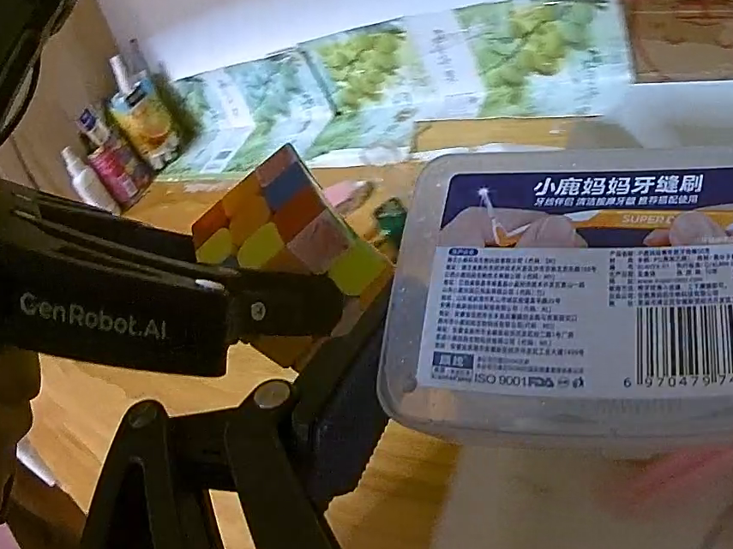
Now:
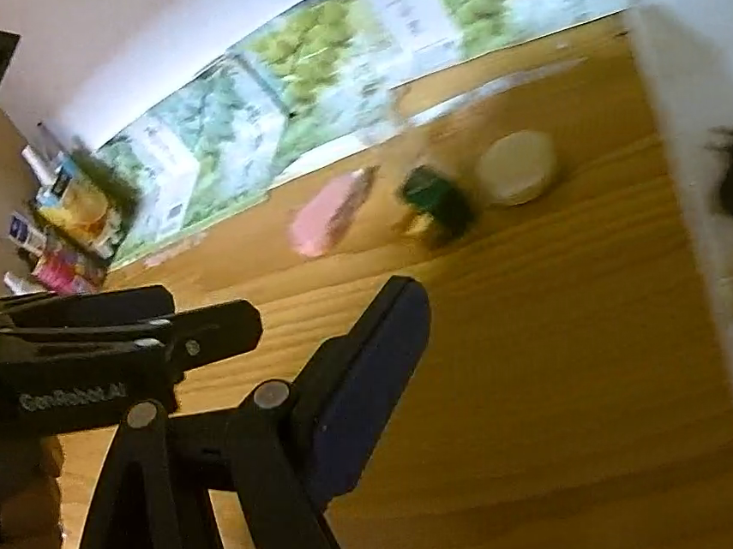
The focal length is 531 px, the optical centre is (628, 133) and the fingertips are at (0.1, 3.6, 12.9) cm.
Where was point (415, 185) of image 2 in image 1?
[386, 211]
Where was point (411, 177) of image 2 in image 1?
[387, 203]
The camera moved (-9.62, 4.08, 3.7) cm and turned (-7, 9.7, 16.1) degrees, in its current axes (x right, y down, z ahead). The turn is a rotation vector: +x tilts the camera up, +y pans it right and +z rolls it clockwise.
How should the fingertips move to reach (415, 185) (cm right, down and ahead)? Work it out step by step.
Same point in image 1: (386, 211)
Lens distortion: too large to triangulate
Estimated depth ≈ 30.5 cm
Right of the camera ≈ -13.0 cm
Down from the camera ≈ 3.2 cm
Offset = (right, down, depth) - fingertips = (-13.0, 3.2, 30.5) - (0.1, 3.6, 12.9) = (-13.1, -0.4, 17.6) cm
Between the fingers? no
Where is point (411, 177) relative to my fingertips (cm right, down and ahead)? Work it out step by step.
Same point in image 1: (387, 203)
Lens distortion: too large to triangulate
Estimated depth ≈ 31.1 cm
Right of the camera ≈ -13.5 cm
Down from the camera ≈ 2.7 cm
Offset = (right, down, depth) - fingertips = (-13.5, 2.7, 31.1) - (0.1, 3.6, 12.9) = (-13.6, -0.9, 18.2) cm
Between the fingers? no
